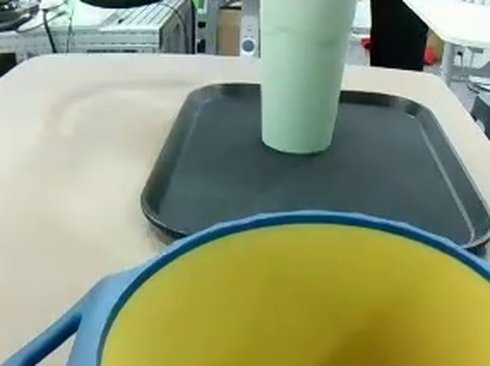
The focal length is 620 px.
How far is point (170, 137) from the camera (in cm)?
53.5
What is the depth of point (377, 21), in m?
2.078
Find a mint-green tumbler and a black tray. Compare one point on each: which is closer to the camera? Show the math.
Mint-green tumbler: pixel (307, 5), depth ~ 47.0 cm
Black tray: pixel (391, 168), depth ~ 54.9 cm
Depths: 47.0 < 54.9
Answer: mint-green tumbler
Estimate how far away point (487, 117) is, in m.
2.354
